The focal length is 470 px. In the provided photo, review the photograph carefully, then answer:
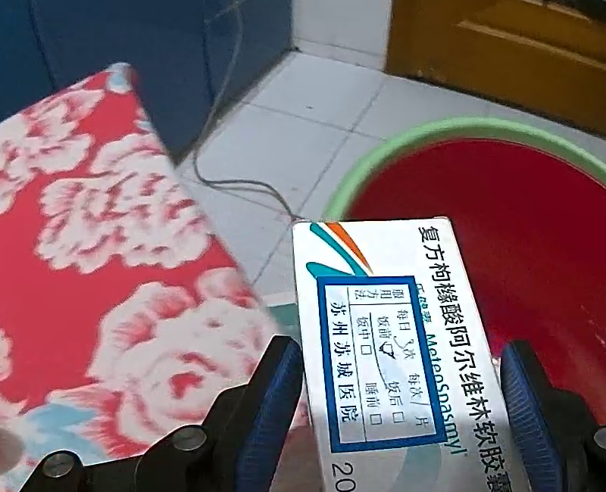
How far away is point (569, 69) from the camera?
38.32 inches

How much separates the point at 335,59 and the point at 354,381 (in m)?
1.338

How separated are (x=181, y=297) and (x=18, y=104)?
59.2 cm

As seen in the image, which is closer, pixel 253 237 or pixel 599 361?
pixel 599 361

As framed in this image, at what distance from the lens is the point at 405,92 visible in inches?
47.43

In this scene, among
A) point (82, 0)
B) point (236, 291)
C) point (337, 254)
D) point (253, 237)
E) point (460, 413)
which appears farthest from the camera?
point (253, 237)

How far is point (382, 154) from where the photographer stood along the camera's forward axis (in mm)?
266

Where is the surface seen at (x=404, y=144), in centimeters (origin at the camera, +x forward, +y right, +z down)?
(27.2, 6.0, -6.1)

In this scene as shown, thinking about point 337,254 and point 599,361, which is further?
point 599,361

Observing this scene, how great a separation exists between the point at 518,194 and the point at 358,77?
103.5 cm

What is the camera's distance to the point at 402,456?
0.098 m

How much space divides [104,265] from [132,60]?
698mm

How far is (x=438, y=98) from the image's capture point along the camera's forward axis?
3.887ft

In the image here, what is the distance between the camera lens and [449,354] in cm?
11.4

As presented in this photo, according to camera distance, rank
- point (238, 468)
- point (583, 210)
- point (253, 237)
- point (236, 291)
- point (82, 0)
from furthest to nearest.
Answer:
point (253, 237)
point (82, 0)
point (583, 210)
point (236, 291)
point (238, 468)

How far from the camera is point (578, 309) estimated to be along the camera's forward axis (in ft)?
1.118

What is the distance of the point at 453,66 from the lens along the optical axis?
3.716ft

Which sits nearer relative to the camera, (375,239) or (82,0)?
(375,239)

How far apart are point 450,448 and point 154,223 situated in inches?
7.16

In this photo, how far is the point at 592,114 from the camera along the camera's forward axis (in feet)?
3.374

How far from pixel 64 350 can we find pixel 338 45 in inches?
49.95

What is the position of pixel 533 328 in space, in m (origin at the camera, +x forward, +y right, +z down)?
(0.397, 0.214, 0.080)

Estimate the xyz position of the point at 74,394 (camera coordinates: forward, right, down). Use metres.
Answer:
(0.177, -0.101, 0.063)
